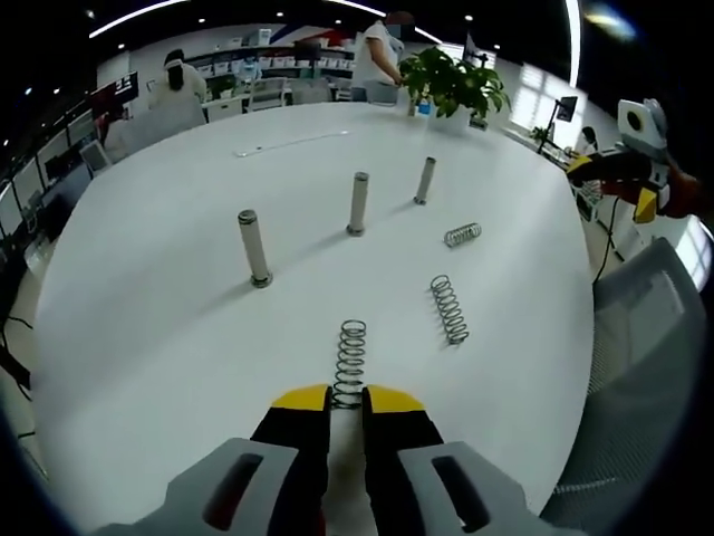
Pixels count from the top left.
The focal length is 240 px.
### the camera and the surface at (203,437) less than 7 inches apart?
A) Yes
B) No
A) Yes

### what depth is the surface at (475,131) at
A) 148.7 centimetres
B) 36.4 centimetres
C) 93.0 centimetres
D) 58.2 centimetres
C) 93.0 centimetres

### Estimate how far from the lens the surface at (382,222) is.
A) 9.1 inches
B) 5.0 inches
A) 9.1 inches

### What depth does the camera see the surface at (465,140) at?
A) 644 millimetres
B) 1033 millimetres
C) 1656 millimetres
A) 644 millimetres

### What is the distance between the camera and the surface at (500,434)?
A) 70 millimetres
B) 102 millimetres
B) 102 millimetres

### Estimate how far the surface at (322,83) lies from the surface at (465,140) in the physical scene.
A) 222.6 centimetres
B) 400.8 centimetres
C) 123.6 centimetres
A) 222.6 centimetres

